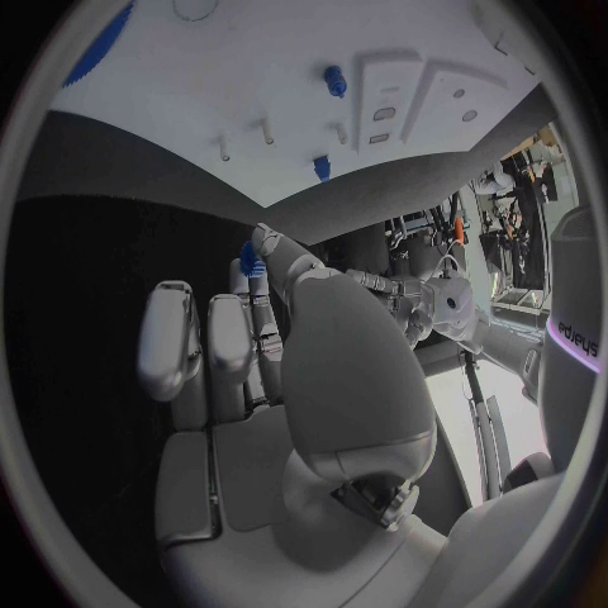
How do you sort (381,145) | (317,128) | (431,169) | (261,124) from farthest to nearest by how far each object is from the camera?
1. (431,169)
2. (381,145)
3. (317,128)
4. (261,124)

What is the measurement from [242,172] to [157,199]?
108 millimetres

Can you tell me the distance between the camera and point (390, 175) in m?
0.263

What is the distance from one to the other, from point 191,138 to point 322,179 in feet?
0.492

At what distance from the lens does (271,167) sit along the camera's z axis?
182 mm

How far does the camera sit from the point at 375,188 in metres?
0.312

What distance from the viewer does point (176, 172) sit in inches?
5.03

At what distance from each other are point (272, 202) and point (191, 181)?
0.143 metres

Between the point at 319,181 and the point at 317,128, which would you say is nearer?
the point at 317,128

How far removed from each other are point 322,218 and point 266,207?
7.89 inches

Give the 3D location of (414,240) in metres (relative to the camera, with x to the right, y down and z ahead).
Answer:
(1.075, -0.475, 1.336)

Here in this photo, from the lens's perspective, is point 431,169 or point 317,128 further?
point 431,169

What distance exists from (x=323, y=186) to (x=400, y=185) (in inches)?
7.88

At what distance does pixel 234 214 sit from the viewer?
0.895ft

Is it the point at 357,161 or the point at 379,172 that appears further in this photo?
the point at 379,172

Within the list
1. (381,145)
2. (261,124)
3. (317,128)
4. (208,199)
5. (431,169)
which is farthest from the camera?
(431,169)

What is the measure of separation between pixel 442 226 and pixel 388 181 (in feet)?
1.946

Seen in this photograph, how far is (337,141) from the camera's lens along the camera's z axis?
0.160m

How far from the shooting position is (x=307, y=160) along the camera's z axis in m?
0.185

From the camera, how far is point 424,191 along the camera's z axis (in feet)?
1.178

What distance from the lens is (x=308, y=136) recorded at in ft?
0.476

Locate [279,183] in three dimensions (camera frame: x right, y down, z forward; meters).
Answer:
(-0.029, -0.138, 0.220)

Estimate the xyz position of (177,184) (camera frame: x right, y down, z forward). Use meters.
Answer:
(-0.136, -0.107, 0.143)
